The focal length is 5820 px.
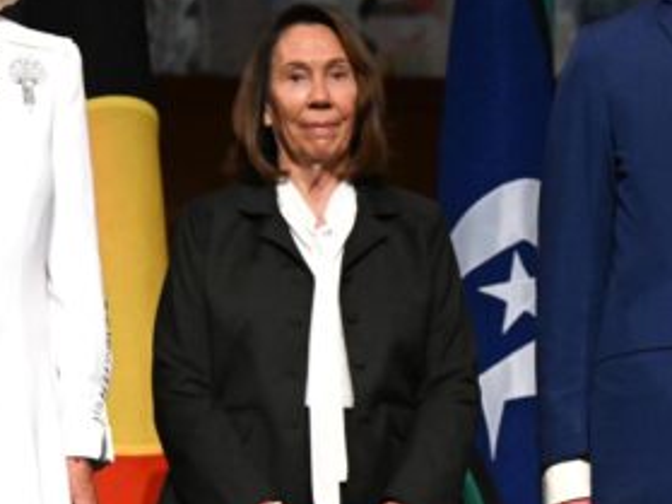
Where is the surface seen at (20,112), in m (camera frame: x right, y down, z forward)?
(-0.41, -0.18, 7.59)

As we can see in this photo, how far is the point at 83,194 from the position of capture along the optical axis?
7.69m

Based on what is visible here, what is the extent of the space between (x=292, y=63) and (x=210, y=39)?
3702 millimetres

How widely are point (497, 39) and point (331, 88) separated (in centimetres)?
251

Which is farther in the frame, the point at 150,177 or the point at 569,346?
the point at 150,177

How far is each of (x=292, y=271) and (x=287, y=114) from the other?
35 centimetres

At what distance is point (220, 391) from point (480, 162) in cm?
260

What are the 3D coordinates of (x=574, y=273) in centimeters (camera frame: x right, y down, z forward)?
(30, 3, 732)

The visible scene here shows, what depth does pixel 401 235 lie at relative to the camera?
31.4 feet

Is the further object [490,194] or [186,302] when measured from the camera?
[490,194]

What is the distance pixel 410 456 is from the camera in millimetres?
9170

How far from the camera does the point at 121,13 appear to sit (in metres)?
11.9

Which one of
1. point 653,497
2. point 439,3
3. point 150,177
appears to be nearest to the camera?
point 653,497

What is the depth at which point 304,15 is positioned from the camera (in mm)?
9847

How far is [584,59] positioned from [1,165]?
2.51ft

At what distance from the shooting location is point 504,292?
455 inches

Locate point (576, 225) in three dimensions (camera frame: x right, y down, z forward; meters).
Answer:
(0.30, -0.03, 7.33)

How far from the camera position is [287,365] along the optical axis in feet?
30.5

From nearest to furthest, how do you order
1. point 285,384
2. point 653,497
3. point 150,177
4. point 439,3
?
point 653,497 < point 285,384 < point 150,177 < point 439,3

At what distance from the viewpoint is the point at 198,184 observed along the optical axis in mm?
13466

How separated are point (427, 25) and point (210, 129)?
56cm

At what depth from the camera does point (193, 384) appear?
935cm

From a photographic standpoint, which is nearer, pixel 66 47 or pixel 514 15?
pixel 66 47
